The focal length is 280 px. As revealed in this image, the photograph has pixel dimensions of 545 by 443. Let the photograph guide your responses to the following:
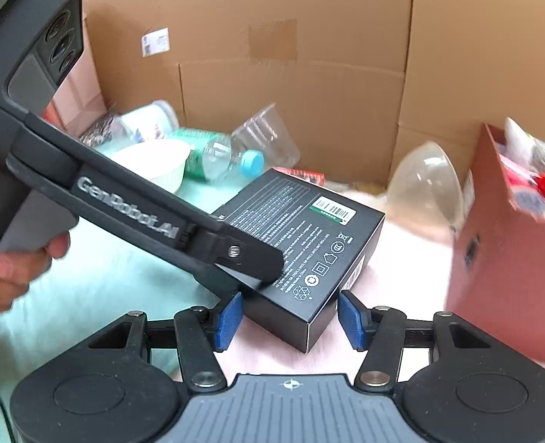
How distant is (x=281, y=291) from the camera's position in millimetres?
129

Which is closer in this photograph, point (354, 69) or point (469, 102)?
point (469, 102)

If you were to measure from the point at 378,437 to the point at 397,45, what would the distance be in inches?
12.62

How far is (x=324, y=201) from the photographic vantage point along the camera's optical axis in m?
0.171

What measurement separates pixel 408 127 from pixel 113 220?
299mm

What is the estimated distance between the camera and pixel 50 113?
41.6 cm

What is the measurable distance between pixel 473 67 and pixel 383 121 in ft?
0.404

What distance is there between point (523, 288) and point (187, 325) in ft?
0.593

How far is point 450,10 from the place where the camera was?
0.189 meters

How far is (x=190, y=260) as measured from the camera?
0.095m

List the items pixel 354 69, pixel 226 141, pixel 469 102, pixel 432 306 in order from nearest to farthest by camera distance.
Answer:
pixel 432 306, pixel 469 102, pixel 354 69, pixel 226 141

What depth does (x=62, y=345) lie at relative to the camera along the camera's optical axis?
0.161m

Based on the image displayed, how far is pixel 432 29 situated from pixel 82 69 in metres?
0.617

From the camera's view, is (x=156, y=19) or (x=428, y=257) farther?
(x=156, y=19)

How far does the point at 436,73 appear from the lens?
0.769ft

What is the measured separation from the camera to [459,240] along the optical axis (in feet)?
0.737

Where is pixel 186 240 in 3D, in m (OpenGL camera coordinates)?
(-0.029, -0.006, -0.094)

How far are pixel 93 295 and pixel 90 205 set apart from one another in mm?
168

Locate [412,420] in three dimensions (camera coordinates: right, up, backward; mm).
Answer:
(26, -38, -41)

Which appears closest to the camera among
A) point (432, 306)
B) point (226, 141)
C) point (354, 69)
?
point (432, 306)

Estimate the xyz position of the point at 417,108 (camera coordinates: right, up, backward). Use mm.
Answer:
(152, 121, -266)

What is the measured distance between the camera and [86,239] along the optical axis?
26.2cm

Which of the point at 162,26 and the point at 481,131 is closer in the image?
the point at 481,131
